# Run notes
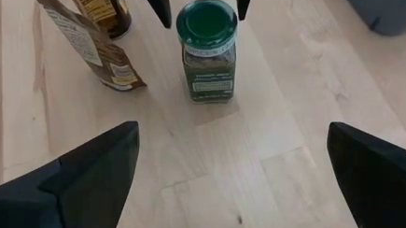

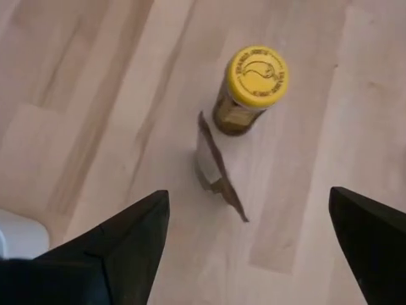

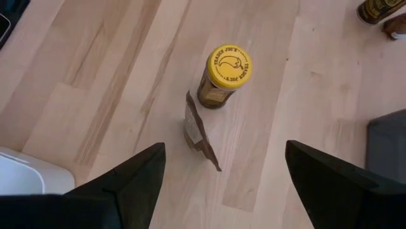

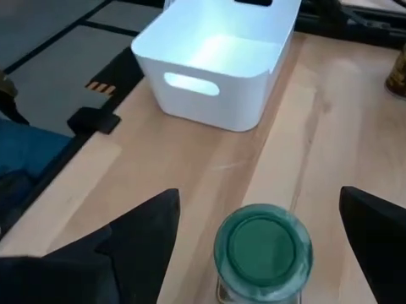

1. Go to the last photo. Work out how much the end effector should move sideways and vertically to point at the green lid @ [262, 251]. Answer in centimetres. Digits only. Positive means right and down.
+0.2, +2.5
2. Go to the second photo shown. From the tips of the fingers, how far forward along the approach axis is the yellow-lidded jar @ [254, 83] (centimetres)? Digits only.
11.7
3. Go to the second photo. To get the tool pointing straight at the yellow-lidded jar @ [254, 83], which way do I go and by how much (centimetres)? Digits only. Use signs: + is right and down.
+1.5, -3.3
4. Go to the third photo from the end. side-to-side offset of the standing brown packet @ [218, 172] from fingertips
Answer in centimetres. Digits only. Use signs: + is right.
-1.2
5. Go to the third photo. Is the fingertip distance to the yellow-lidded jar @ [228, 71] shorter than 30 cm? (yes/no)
yes
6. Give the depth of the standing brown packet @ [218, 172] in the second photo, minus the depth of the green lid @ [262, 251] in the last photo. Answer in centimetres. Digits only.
8.6
